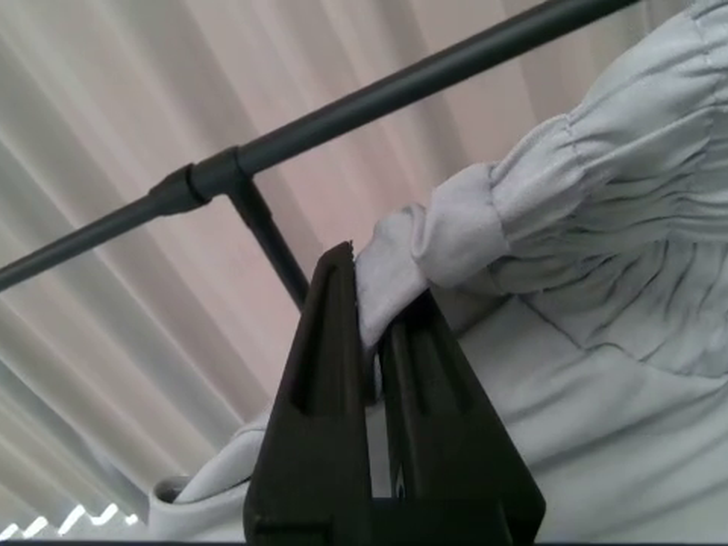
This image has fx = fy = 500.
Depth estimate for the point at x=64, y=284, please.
~1.29 m.
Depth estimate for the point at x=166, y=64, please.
~1.00 m.
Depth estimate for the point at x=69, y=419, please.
~1.53 m.
